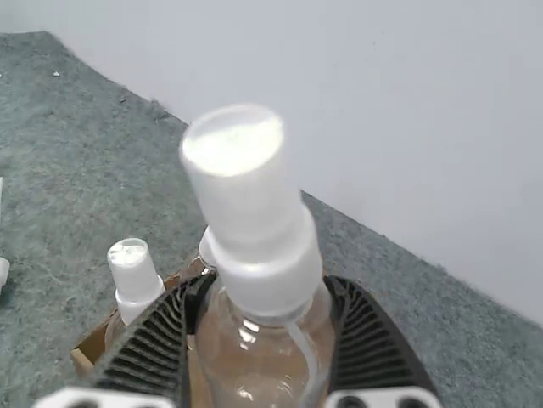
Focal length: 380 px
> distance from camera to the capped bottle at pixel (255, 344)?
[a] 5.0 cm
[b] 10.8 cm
b
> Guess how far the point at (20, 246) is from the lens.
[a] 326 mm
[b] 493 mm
a
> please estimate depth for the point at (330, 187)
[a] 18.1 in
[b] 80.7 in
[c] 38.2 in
a
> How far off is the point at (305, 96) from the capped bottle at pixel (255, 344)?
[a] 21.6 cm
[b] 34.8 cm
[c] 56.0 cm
b
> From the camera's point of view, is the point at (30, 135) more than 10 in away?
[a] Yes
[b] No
a
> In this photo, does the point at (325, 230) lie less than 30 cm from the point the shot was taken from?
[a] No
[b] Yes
a
